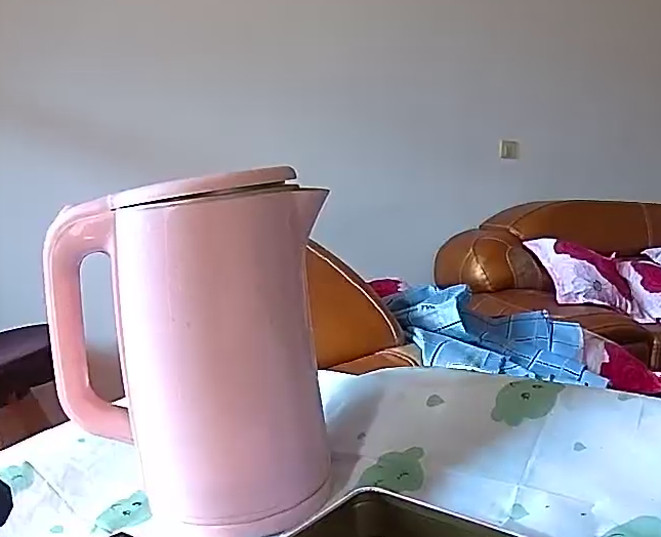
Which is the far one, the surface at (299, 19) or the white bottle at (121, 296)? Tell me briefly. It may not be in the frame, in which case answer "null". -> null
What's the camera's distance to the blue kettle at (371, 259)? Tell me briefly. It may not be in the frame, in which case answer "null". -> null
